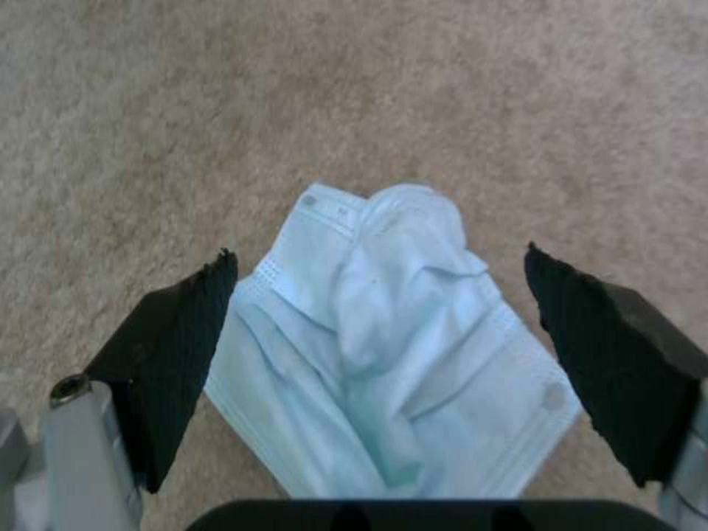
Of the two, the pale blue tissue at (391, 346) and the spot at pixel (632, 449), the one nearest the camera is the spot at pixel (632, 449).
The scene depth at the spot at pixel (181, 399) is 3 inches.
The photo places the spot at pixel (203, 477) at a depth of 5 inches.
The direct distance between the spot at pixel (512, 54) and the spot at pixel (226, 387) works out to 7 inches.
